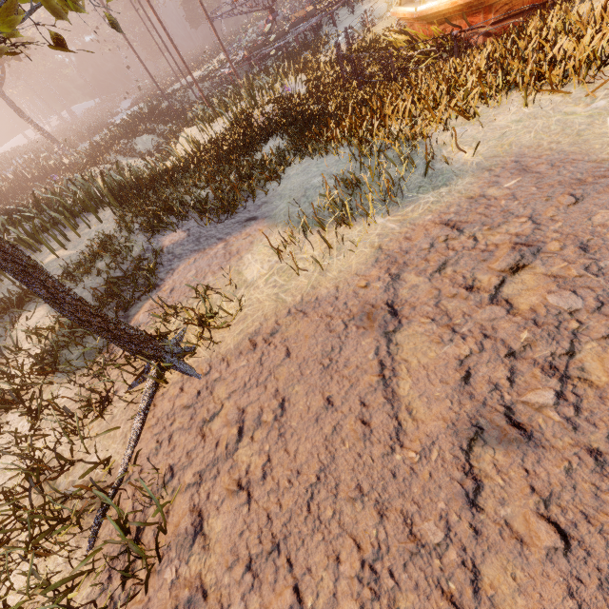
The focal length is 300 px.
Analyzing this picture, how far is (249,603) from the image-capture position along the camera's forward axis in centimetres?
195

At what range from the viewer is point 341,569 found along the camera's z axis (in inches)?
74.0

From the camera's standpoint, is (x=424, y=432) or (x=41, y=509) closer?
(x=424, y=432)

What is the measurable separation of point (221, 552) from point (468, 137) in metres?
5.37

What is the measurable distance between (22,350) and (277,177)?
5.25 m

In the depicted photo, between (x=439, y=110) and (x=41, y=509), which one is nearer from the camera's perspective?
(x=41, y=509)

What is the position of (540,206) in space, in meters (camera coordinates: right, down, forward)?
(2.29, -0.95, 2.97)

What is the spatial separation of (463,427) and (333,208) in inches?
125

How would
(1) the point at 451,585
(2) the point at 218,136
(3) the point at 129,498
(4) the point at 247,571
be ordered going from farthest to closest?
1. (2) the point at 218,136
2. (3) the point at 129,498
3. (4) the point at 247,571
4. (1) the point at 451,585

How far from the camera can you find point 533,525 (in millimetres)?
1668

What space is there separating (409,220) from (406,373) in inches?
78.1

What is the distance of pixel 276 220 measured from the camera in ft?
16.3

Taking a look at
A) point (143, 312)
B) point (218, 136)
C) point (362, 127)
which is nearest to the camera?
point (143, 312)

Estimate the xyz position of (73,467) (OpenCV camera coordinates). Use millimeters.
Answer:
(-2417, 1709, 3189)

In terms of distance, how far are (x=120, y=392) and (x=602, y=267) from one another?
495 centimetres

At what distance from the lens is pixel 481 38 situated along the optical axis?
352 inches

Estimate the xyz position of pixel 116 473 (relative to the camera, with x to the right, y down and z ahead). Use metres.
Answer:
(-1.84, 1.65, 2.98)

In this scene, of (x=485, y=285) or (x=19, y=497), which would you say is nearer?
(x=485, y=285)

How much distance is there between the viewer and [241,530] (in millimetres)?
2246

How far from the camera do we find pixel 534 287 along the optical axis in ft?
8.17

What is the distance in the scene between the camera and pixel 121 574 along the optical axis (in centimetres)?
235

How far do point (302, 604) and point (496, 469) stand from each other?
1443mm

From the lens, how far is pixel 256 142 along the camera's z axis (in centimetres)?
1012
